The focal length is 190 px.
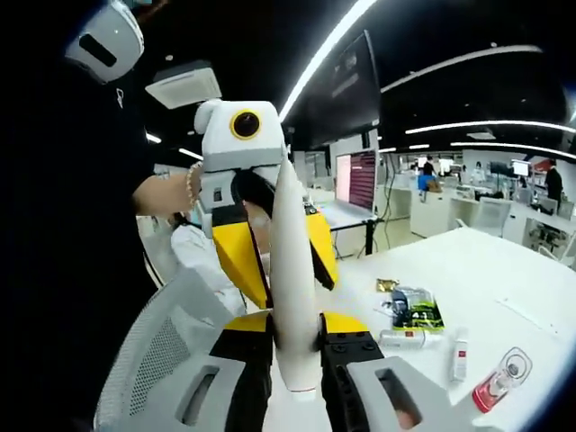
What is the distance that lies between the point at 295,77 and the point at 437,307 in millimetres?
3394

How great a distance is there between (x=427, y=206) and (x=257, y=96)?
11.576ft

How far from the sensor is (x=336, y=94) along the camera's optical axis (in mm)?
607

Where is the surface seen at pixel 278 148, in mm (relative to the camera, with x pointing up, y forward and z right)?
(72, 168, -19)

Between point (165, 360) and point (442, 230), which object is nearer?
point (165, 360)

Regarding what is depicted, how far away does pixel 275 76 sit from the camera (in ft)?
7.679

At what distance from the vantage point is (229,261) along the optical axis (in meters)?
0.097

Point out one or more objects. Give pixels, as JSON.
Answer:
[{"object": "mesh chair", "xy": [171, 334]}]

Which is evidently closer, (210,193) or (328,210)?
(210,193)

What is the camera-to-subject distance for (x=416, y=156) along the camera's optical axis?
4565 millimetres

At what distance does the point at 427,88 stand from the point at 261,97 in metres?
3.259

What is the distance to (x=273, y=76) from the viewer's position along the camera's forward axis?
7.742ft

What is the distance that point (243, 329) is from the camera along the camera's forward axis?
3.16 inches

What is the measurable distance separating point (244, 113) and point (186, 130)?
16.644ft

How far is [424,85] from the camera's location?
2193 millimetres

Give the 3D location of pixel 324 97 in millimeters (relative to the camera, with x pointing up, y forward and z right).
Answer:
(572, 713, 114)

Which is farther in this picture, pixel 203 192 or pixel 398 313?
pixel 398 313

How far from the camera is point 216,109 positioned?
131 millimetres
